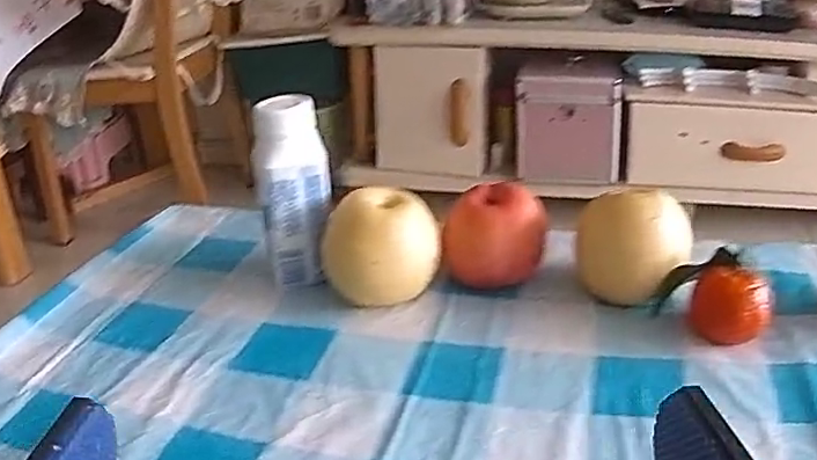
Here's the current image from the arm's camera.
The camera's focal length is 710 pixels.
Provide the 3D position vector of the yellow apple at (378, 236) in the camera's frame, axes x right, y up, z backward, in millimeters.
(-3, -20, -463)
How many millimeters is the white plastic bottle from the camera along each axis? The axes are x right, y up, z backward; give signed x, y, z.
(-65, 40, -482)
